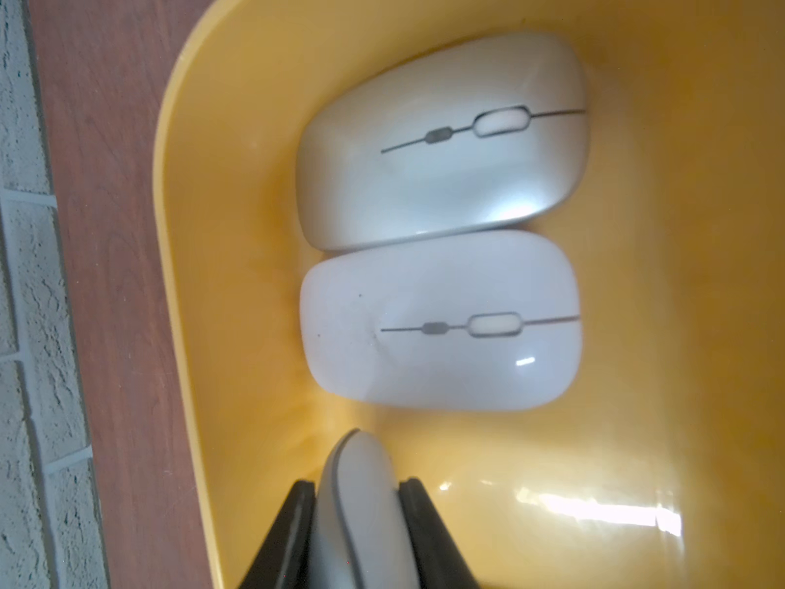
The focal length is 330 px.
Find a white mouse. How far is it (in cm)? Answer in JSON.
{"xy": [440, 324], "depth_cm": 11.4}
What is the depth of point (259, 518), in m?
0.138
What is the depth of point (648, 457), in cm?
10.8
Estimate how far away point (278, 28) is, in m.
0.100
